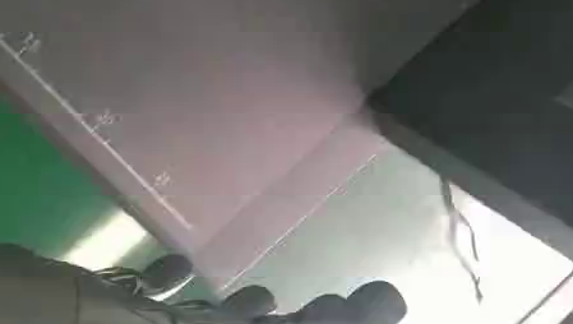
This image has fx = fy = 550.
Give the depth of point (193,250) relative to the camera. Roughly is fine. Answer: around 31 centimetres
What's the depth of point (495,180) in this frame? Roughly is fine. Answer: around 26 centimetres
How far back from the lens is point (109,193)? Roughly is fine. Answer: around 26 centimetres
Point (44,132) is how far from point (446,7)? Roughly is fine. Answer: around 23 centimetres
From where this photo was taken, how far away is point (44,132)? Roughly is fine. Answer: around 23 centimetres
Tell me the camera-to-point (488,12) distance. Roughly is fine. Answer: around 32 centimetres
